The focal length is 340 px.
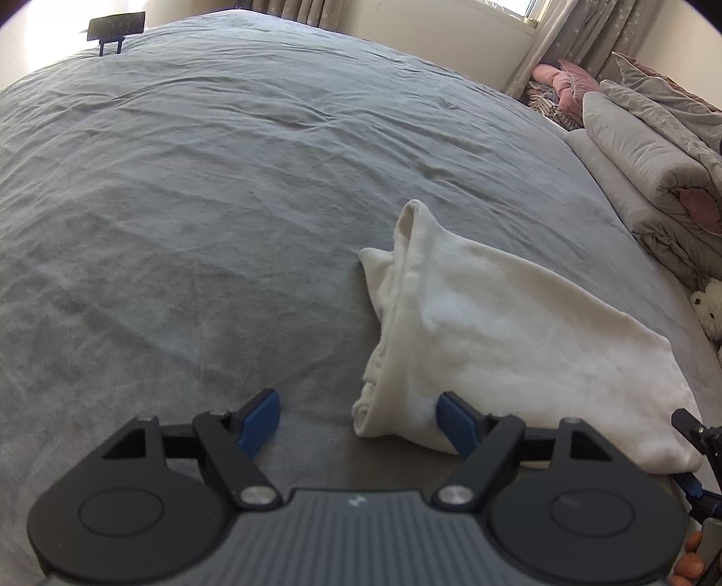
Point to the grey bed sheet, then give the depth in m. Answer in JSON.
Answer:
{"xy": [225, 203], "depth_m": 0.223}

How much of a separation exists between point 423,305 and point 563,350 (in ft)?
0.404

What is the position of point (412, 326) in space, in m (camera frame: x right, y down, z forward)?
(0.027, 0.004, 0.161)

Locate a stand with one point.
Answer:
(118,27)

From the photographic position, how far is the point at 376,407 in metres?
0.146

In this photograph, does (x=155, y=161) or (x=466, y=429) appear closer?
(x=466, y=429)

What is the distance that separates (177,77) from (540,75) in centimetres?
199.2

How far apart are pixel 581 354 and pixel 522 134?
675 millimetres

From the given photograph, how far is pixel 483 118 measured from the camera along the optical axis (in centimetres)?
60.7

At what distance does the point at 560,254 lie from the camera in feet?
1.069

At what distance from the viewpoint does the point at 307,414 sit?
153mm

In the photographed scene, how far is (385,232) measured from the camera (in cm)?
25.0

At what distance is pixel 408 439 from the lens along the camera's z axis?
0.159m

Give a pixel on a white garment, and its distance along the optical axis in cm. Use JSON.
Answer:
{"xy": [496, 328], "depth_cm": 19.7}

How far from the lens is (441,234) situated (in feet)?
0.759

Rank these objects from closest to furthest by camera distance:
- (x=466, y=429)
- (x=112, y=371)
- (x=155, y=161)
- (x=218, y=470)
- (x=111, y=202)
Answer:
(x=218, y=470), (x=466, y=429), (x=112, y=371), (x=111, y=202), (x=155, y=161)

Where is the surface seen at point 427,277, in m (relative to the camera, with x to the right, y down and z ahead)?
(0.041, -0.023, 0.192)

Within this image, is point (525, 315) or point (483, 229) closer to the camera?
point (525, 315)

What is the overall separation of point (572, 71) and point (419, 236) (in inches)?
80.36

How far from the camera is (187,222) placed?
20.2 centimetres
